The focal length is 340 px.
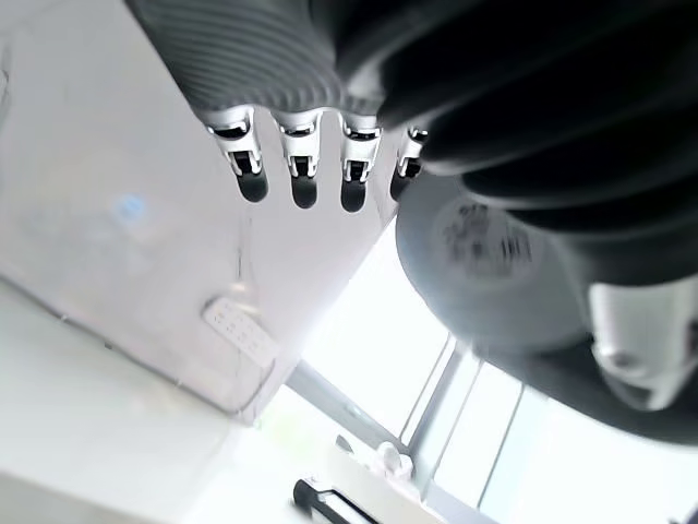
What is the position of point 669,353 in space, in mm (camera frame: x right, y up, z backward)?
(87, -20, -95)

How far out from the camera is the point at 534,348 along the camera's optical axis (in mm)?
147

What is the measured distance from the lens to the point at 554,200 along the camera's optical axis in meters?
0.062

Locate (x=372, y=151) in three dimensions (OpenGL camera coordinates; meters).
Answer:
(0.007, 0.063, -0.163)

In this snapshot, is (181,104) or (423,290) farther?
(181,104)

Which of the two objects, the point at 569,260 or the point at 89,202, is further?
the point at 89,202

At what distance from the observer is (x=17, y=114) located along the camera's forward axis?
0.554 metres

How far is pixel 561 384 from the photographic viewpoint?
0.468 ft

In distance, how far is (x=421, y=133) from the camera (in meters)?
0.165

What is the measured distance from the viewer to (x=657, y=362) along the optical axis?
0.325ft

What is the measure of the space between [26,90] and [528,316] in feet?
2.710

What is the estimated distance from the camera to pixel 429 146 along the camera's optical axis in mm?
70

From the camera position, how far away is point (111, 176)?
641 mm

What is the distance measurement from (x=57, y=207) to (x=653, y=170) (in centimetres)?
80.0

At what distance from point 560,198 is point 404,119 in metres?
0.033

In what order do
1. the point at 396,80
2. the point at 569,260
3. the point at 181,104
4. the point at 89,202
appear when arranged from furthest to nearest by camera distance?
1. the point at 181,104
2. the point at 89,202
3. the point at 569,260
4. the point at 396,80

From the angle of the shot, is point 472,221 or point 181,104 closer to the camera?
point 472,221

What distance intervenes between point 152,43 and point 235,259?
2.523 ft

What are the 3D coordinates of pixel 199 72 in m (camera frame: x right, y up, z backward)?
(-0.037, 0.049, -0.079)

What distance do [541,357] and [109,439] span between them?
0.404 metres

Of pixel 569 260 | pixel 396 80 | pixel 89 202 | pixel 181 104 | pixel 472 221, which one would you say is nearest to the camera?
pixel 396 80

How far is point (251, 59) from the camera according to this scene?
74 millimetres

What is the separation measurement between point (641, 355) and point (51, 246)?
2.617ft
